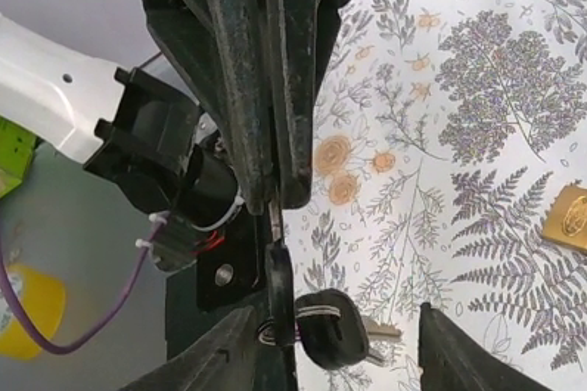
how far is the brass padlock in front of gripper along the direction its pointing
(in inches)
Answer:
5.9in from the fingertips.
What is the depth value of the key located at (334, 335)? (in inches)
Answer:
5.4in.
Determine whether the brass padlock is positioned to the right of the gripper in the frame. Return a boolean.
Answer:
True
